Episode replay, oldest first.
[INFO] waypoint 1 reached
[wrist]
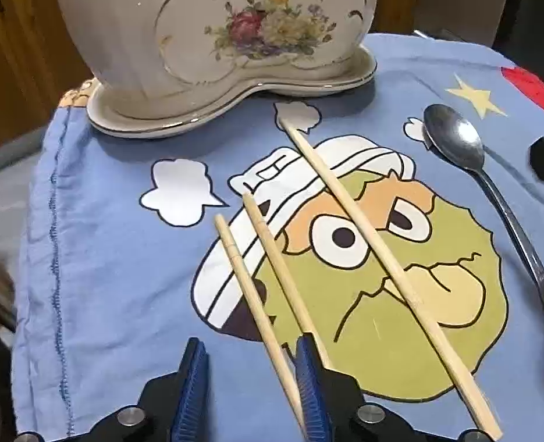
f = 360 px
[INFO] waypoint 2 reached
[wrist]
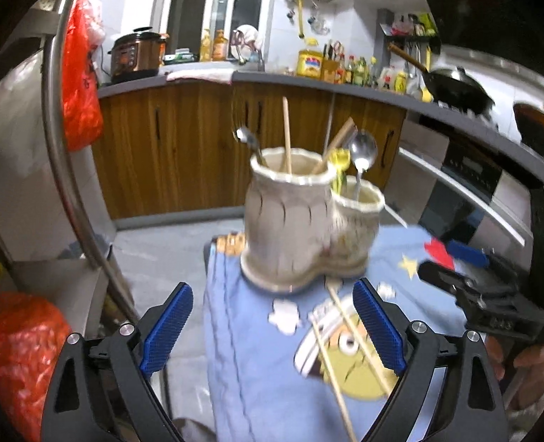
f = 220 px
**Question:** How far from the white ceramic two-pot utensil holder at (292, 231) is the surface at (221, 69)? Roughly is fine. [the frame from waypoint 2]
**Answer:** They're about 0.87 m apart.

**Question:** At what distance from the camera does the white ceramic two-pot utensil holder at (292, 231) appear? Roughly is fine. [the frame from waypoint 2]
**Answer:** About 0.20 m.

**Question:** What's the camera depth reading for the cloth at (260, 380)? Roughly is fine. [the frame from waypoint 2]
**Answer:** Somewhere near 0.17 m.

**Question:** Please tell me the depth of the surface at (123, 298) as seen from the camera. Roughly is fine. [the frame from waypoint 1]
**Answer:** It's roughly 0.13 m from the lens.

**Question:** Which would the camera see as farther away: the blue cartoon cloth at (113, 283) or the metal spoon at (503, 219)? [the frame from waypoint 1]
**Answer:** That would be the metal spoon.

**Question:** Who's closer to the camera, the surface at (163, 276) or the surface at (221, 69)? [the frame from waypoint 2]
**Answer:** It looks like the surface at (221, 69) is nearer.

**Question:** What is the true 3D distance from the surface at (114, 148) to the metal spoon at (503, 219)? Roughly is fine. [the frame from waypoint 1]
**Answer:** Approximately 0.22 m.

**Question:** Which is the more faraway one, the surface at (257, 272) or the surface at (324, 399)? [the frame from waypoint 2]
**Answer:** The surface at (257, 272) is more distant.

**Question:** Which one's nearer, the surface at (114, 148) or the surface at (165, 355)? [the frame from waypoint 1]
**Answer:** The closer one is the surface at (165, 355).

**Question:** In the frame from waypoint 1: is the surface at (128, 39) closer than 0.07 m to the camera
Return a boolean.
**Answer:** False

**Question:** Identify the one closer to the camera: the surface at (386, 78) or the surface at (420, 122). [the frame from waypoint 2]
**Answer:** It's the surface at (420, 122).

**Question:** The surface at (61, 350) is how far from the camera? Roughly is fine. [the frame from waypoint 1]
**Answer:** Around 0.12 m.

